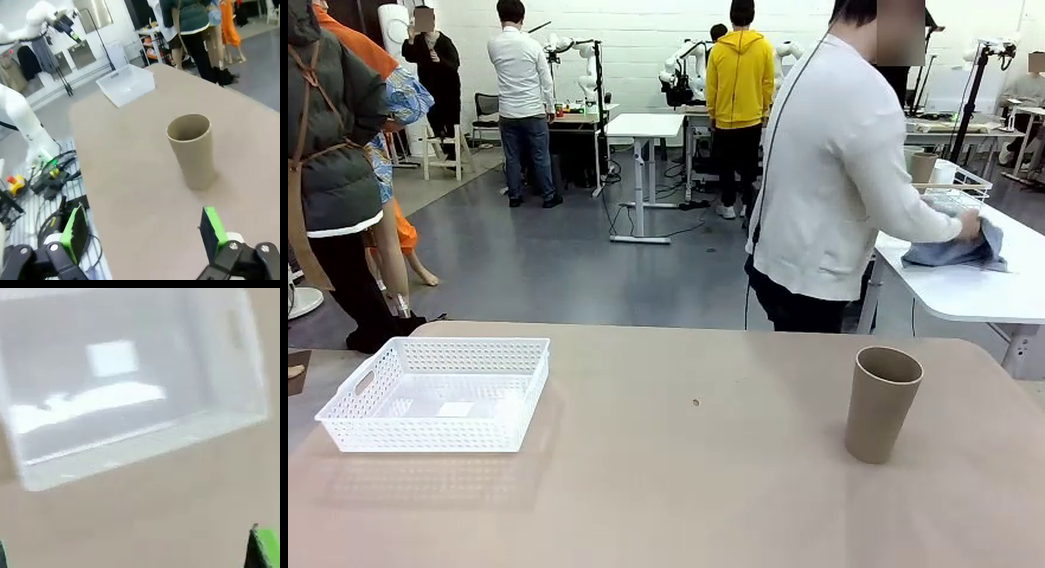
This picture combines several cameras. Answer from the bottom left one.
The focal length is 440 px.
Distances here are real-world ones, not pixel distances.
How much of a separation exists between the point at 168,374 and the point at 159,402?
0.035 m

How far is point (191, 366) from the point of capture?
0.521 meters

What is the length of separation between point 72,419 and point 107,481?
0.077 m

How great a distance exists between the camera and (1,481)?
16.63 inches

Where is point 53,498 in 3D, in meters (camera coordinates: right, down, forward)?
(-0.090, 0.075, 0.447)

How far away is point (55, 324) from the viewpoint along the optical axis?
0.446 m

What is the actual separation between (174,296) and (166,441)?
18.3cm

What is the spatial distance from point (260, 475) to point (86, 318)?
1.000 ft

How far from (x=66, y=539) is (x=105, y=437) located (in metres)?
0.118

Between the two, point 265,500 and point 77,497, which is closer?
point 77,497

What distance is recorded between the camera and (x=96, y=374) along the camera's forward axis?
46.7 cm

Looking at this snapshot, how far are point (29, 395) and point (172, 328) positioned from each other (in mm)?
190

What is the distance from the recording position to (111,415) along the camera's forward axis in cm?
47.4

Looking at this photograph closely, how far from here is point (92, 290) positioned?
1.522 ft

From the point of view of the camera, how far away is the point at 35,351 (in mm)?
437

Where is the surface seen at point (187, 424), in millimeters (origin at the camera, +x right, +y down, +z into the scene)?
(55, -4, 508)

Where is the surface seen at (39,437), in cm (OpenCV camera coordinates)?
(-10.3, 1.0, 43.9)

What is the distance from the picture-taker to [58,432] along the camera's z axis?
448 millimetres

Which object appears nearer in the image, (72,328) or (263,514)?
(72,328)

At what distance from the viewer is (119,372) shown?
0.479 m
